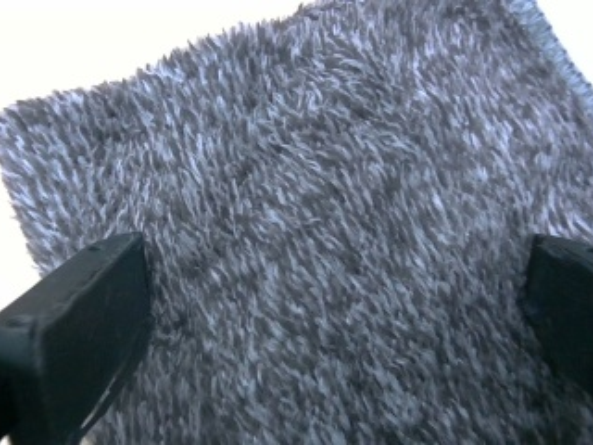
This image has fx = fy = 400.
| depth of the spot at pixel (321, 293) | 8.9 centimeters |
| range the spot at pixel (341, 379) to the spot at pixel (321, 293) | 1.8 centimeters |
| spatial distance the spot at pixel (434, 147) to the spot at pixel (54, 258) | 9.3 centimeters |
| range to the spot at pixel (341, 379) | 8.4 centimeters |
| measured depth of the spot at pixel (54, 258) | 9.0 centimeters |
